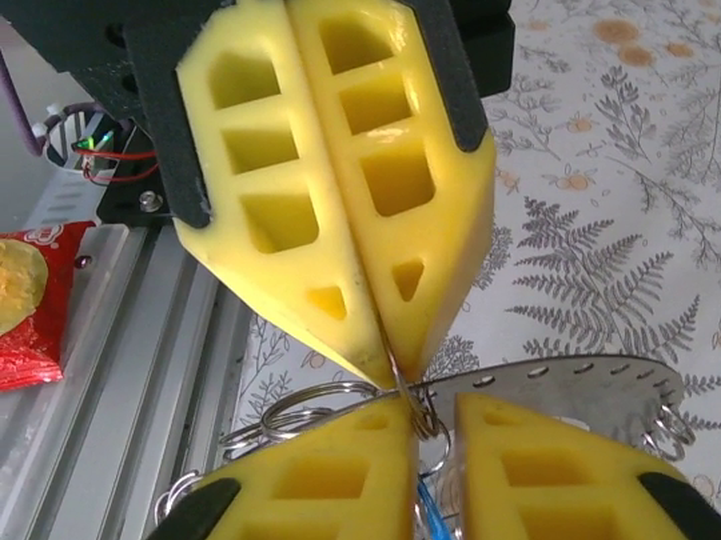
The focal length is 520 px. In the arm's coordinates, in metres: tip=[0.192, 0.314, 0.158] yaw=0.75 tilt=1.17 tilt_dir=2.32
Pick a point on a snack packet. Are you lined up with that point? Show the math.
Snack packet: pixel (36, 258)
Spot straight below the gripper: (437, 419)
Gap right in the image ≈ -0.208 m
Gap up in the image ≈ 0.133 m
Image right, in the arm's axes = (cos(yaw), sin(yaw)) = (cos(0.75), sin(0.75)) = (0.732, 0.682)
Image up, in the arm's axes = (-sin(yaw), cos(yaw)) = (-0.682, 0.732)
Move = gap right · image right + gap up · image up = -0.208 · (0.732, 0.682) + 0.133 · (-0.682, 0.732) = (-0.243, -0.045) m
Target = tip + move = (0.192, 0.314) + (-0.243, -0.045) = (-0.051, 0.269) m
Distance to move = √((-0.243)² + (-0.045)²) = 0.247 m
Lined up (within 0.02 m)? 0.247 ≥ 0.02, so no
